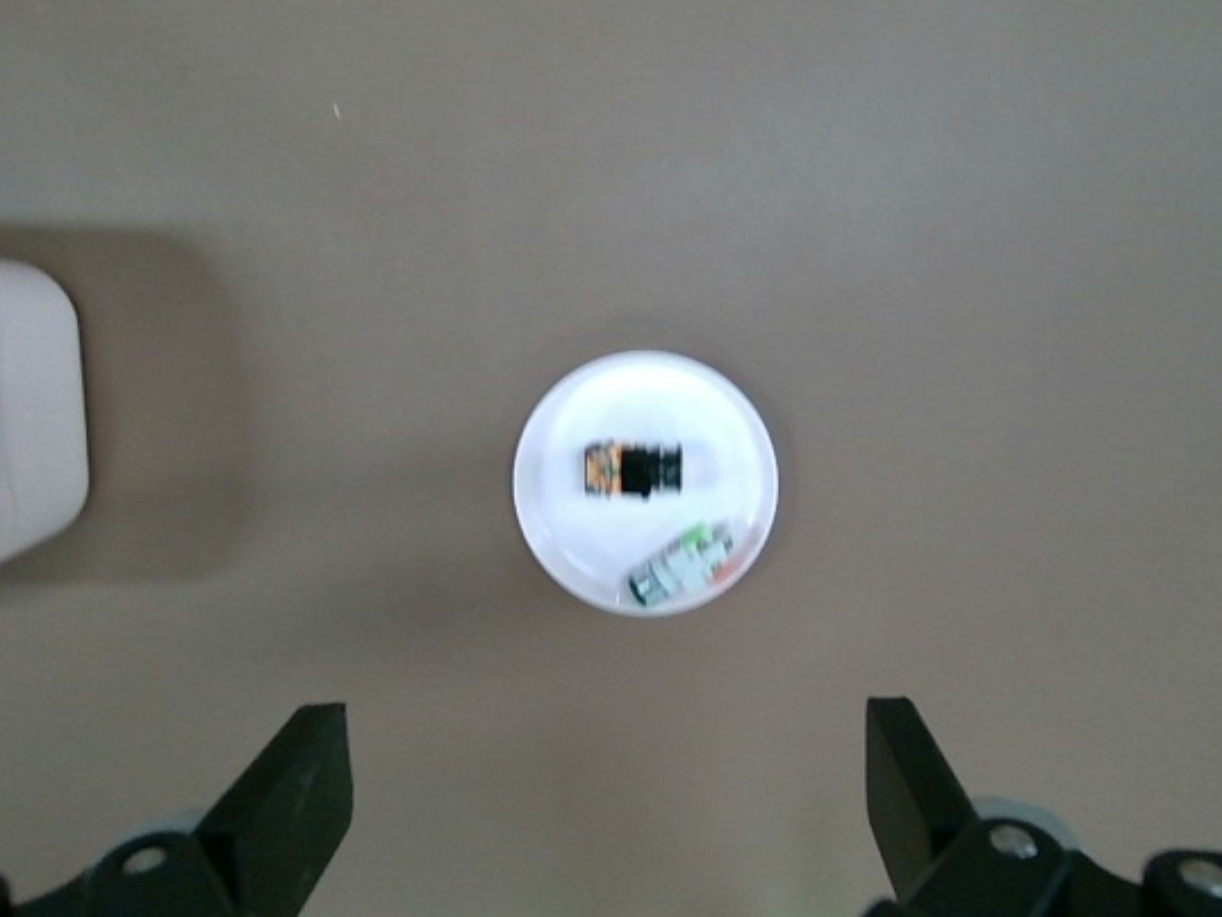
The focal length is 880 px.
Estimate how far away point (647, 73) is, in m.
0.598
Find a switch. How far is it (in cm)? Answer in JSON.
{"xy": [638, 465], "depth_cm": 62.0}
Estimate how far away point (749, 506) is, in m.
0.625
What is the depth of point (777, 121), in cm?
60.1
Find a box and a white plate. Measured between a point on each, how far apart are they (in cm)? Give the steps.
Box: at (3, 428), depth ≈ 51.6 cm
White plate: at (558, 508), depth ≈ 63.4 cm
Difference in the image plane ≈ 32.1 cm
Depth difference = 63.4 − 51.6 = 11.8 cm
Total distance = √(difference in the image plane² + depth difference²) = √(32.1² + 11.8²) = 34.2 cm
